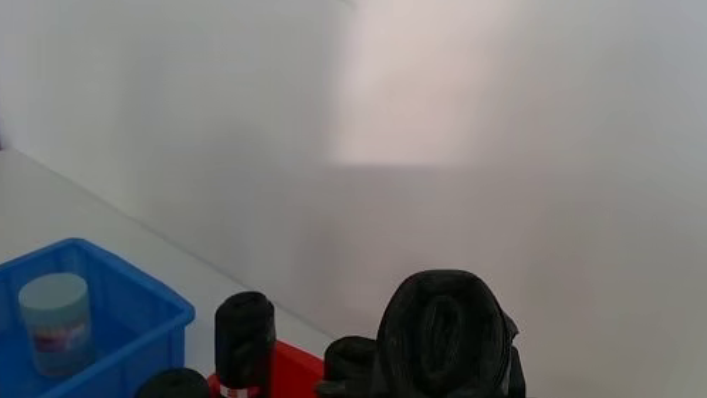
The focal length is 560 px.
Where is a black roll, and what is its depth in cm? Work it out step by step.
Location: (244, 320)
Edges: (219, 382), (270, 382)
Apparent size = 270 - 219 = 51 px
Real size ~ 3.6 cm
Depth = focal length * real size / apparent size = 560 * 3.6 / 51 = 39.5 cm
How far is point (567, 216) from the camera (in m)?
0.427
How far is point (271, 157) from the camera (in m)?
0.561
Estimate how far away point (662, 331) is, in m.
0.421
